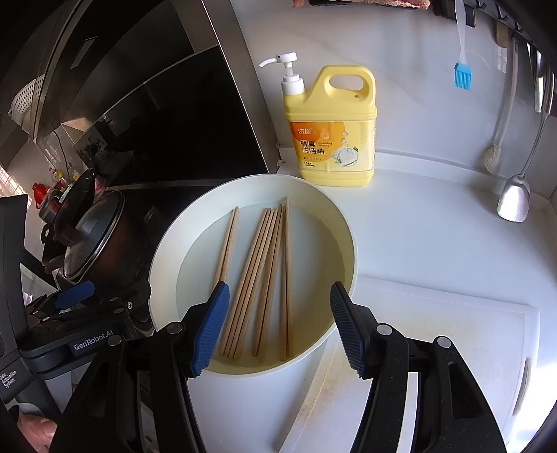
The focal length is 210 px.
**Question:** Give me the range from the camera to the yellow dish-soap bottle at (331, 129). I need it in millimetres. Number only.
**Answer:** 280

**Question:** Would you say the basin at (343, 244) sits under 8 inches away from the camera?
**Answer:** No.

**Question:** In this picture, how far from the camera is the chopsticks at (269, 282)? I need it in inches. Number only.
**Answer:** 11.2

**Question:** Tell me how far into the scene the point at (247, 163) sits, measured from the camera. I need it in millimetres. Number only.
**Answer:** 410

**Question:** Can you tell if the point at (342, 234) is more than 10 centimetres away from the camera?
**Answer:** Yes.

